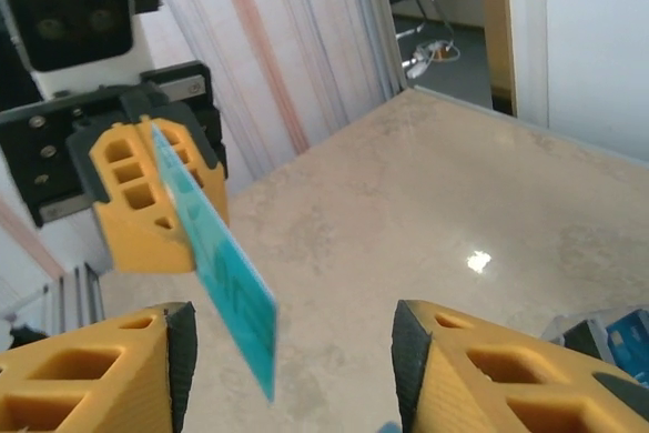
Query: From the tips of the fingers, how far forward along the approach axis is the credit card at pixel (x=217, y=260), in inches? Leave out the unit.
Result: 1.4
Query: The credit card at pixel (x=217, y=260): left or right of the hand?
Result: left
